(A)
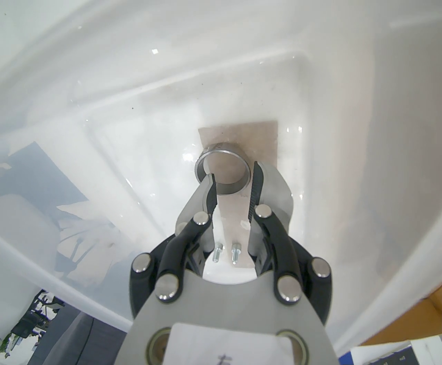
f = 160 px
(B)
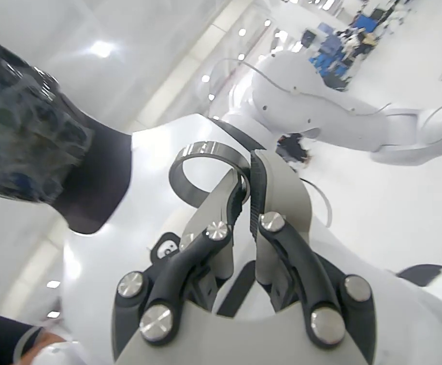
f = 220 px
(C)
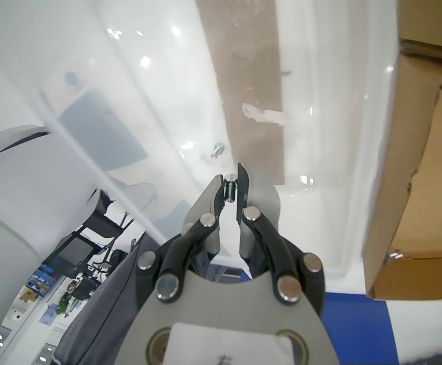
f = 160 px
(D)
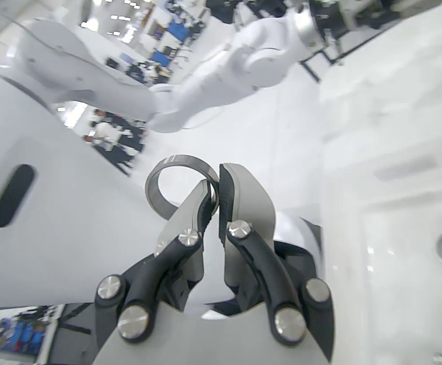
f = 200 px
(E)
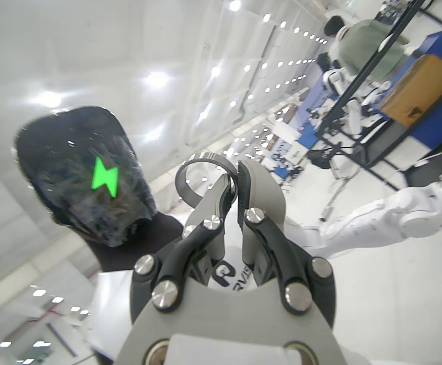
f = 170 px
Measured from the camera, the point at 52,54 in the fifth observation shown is 199 cm away.
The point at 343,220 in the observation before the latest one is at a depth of 31 cm.
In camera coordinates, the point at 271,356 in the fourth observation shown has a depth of 5 cm.
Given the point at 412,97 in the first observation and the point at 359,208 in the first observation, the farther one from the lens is the point at 359,208 in the first observation.
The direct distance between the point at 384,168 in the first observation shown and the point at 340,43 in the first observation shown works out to 11 cm.
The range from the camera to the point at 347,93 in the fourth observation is 39 cm.
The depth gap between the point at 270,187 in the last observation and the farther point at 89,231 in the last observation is 19 cm.
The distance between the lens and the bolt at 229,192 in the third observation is 12 cm.
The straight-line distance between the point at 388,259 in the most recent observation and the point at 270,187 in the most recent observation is 171 cm.
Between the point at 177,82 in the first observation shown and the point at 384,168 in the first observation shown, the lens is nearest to the point at 177,82 in the first observation shown.
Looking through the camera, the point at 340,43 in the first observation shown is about 9 cm away.
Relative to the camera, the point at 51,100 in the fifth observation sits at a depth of 227 cm.
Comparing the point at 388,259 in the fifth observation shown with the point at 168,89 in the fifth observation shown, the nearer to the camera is the point at 388,259 in the fifth observation shown.
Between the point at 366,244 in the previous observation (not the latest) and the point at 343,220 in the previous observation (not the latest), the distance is 4 cm.
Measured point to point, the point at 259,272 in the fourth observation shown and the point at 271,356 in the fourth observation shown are 2 cm apart.
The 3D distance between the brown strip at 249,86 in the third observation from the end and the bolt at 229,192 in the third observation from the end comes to 10 cm.
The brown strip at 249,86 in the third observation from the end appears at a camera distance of 14 cm.
